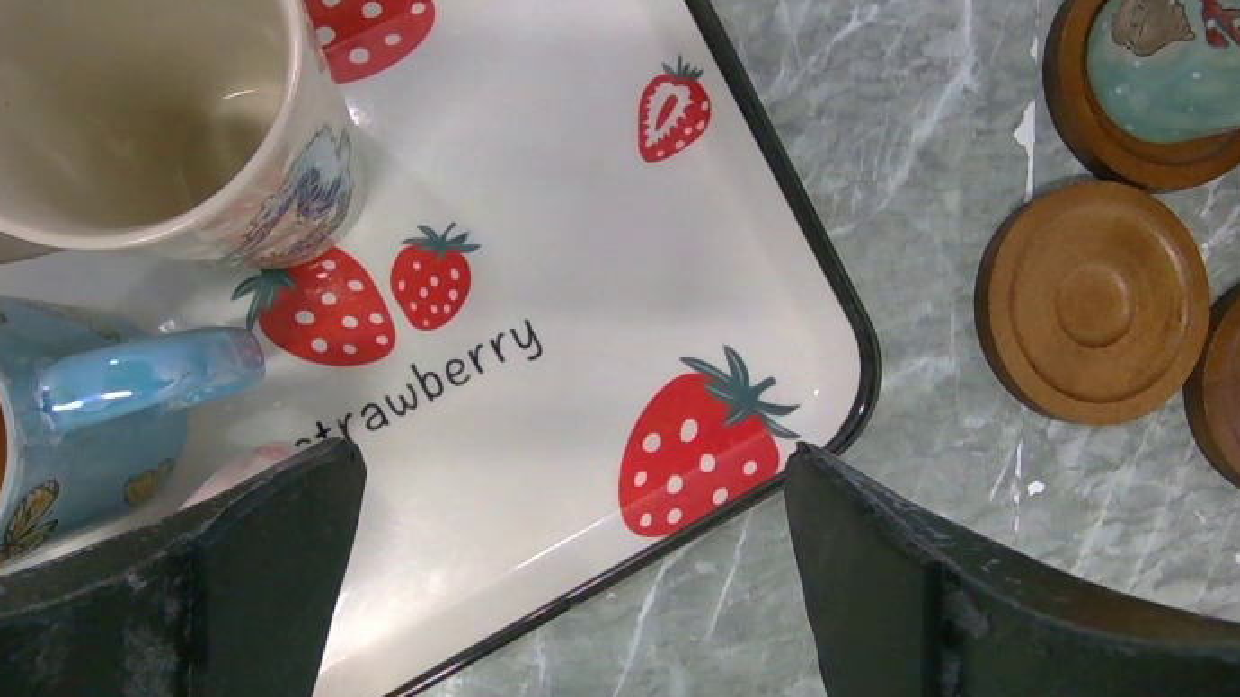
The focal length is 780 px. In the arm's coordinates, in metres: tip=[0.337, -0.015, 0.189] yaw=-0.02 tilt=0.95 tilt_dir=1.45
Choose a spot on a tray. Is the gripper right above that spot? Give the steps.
Tray: at (622, 250)
Spot straight below the gripper: (531, 425)
Gap right in the image ≈ 0.038 m
Gap up in the image ≈ 0.074 m
Image right, in the arm's axes = (cos(yaw), sin(yaw)) = (cos(-0.02), sin(-0.02)) = (1.000, -0.020)
Image up, in the arm's axes = (-sin(yaw), cos(yaw)) = (0.020, 1.000)
Move = gap right · image right + gap up · image up = 0.038 · (1.000, -0.020) + 0.074 · (0.020, 1.000) = (0.039, 0.073) m
New position = tip + move = (0.337, -0.015) + (0.039, 0.073) = (0.376, 0.058) m
Distance to move = √(0.039² + 0.073²) = 0.083 m
Lined up (within 0.02 m)? 0.083 ≥ 0.02, so no
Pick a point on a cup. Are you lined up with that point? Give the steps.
Cup: at (18, 401)
Spot straight below the gripper: (531, 425)
Gap right in the image ≈ -0.133 m
Gap up in the image ≈ 0.009 m
Image right, in the arm's axes = (cos(yaw), sin(yaw)) = (cos(-0.02), sin(-0.02)) = (1.000, -0.020)
Image up, in the arm's axes = (-sin(yaw), cos(yaw)) = (0.020, 1.000)
Move = gap right · image right + gap up · image up = -0.133 · (1.000, -0.020) + 0.009 · (0.020, 1.000) = (-0.133, 0.012) m
New position = tip + move = (0.337, -0.015) + (-0.133, 0.012) = (0.204, -0.003) m
Distance to move = √((-0.133)² + 0.012²) = 0.134 m
Lined up (within 0.02 m)? 0.134 ≥ 0.02, so no
